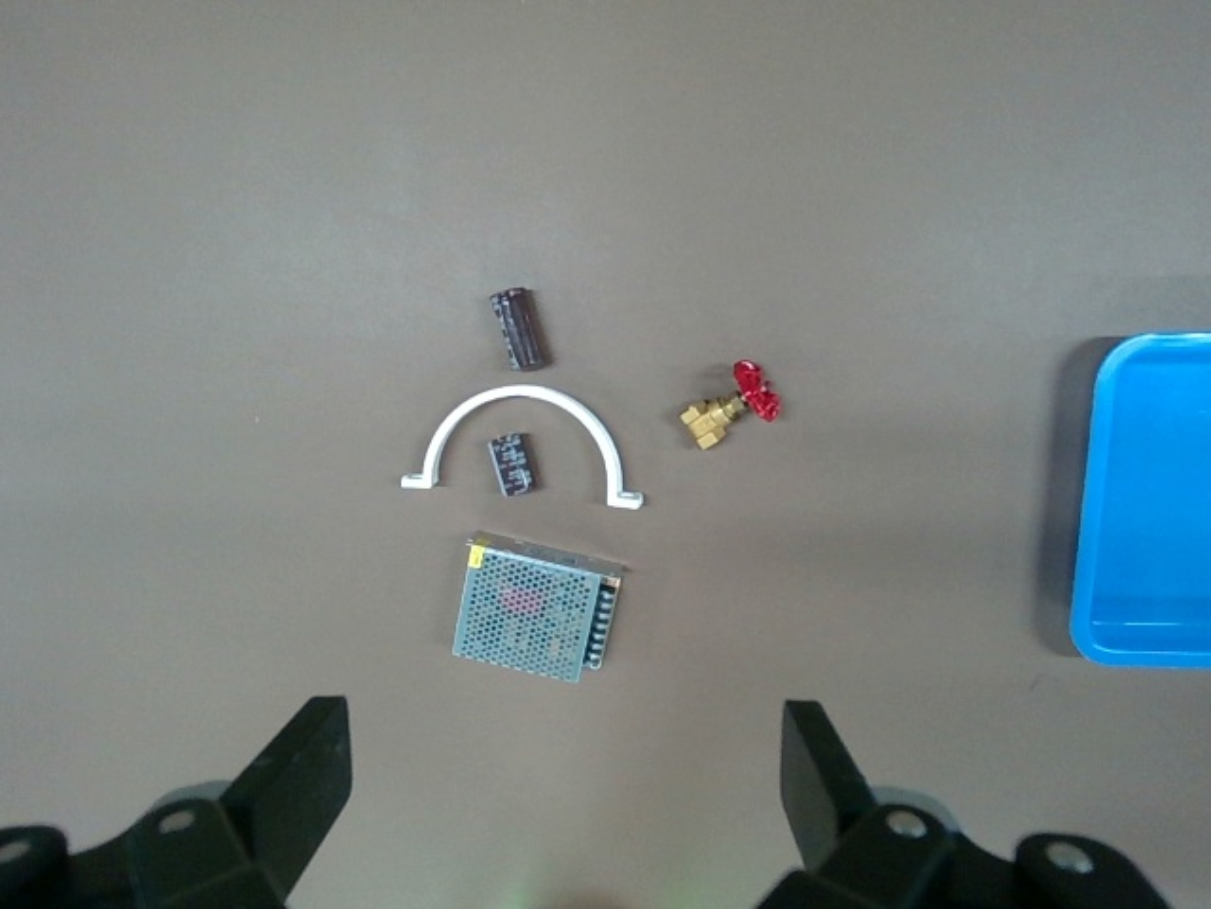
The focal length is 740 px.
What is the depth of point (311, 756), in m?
0.132
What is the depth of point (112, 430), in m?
0.643
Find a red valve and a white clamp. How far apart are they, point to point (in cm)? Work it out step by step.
Red valve: at (763, 402), depth: about 55.8 cm
White clamp: at (413, 481), depth: about 60.6 cm
Gap in the image plane: about 28.6 cm
Depth gap = 60.6 - 55.8 = 4.8 cm
Total distance = sqrt(gap in the image plane^2 + depth gap^2) = sqrt(28.6^2 + 4.8^2) = 29.0 cm
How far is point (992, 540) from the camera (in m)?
0.604
